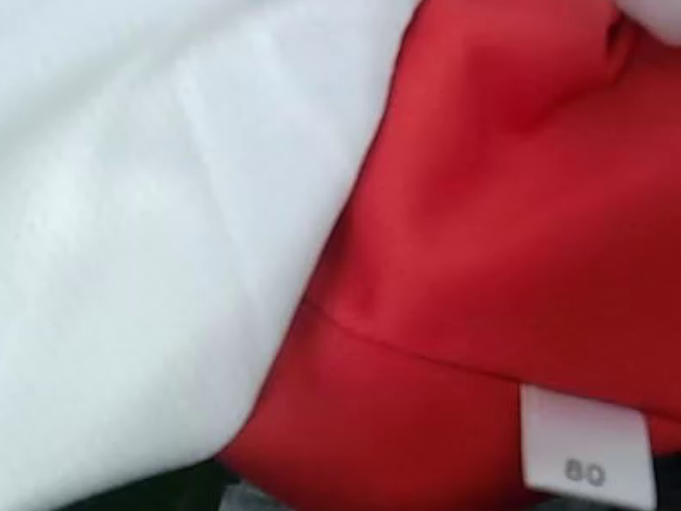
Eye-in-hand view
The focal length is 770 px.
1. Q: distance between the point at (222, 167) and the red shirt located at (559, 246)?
Measured in 3D, the distance from the point at (222, 167) to the red shirt located at (559, 246) is 40 millimetres.
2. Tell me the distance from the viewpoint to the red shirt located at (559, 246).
In this image, the depth of the red shirt located at (559, 246) is roughly 89 millimetres.
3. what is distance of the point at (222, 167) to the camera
The camera is separated from the point at (222, 167) by 89 millimetres.
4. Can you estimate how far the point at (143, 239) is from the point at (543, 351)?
The direct distance between the point at (543, 351) and the point at (143, 239) works out to 49 millimetres.
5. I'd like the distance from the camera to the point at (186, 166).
The point at (186, 166) appears at a camera distance of 88 millimetres.
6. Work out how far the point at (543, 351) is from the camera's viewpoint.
The distance from the camera to the point at (543, 351) is 93 millimetres.
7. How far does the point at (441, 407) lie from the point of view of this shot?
From the lens, the point at (441, 407) is about 95 millimetres away.
